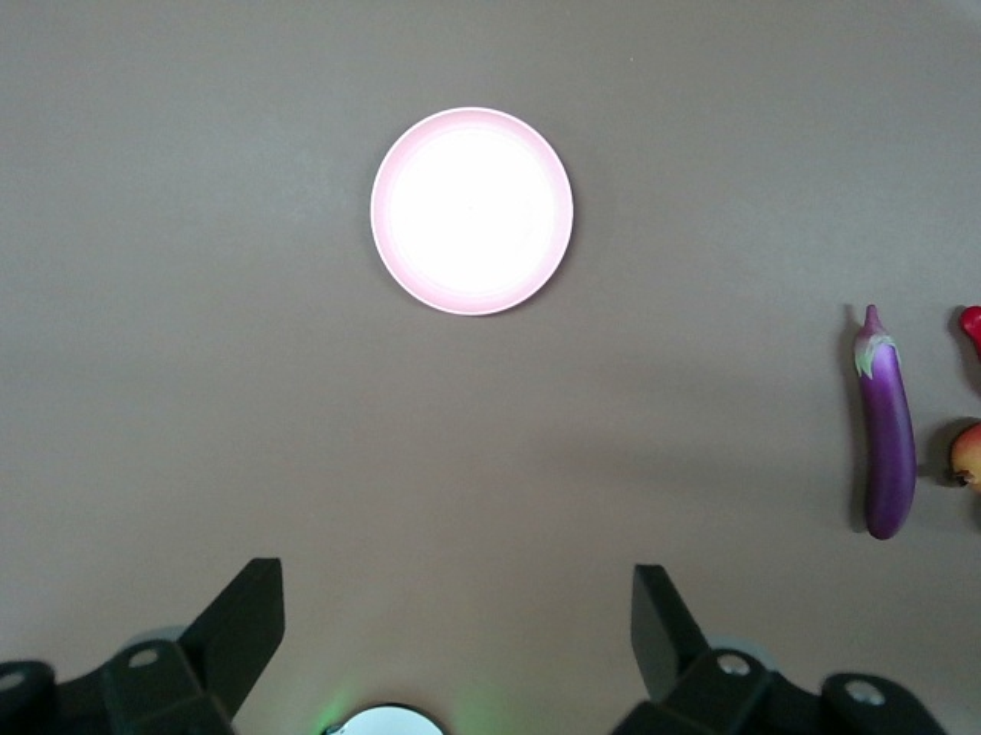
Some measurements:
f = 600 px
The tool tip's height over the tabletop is 47.1 centimetres.
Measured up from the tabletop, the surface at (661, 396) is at 0.0 centimetres.
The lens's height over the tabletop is 62.1 centimetres.
